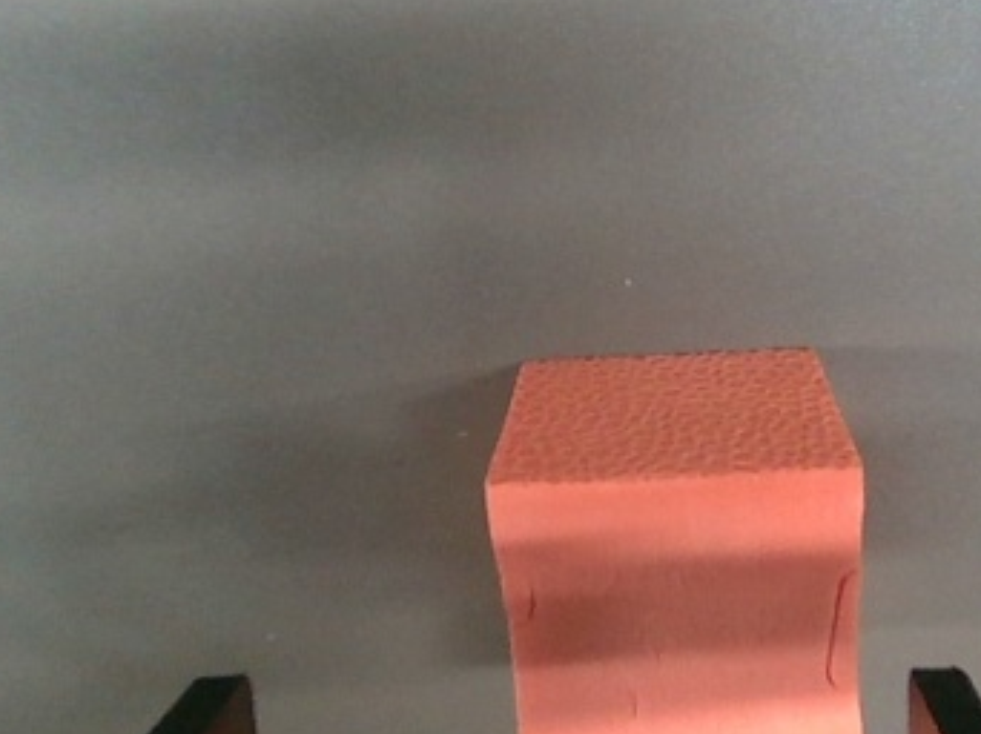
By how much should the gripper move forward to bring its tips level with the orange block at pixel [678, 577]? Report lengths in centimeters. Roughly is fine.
2cm along the approach axis.
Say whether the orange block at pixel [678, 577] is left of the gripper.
No.
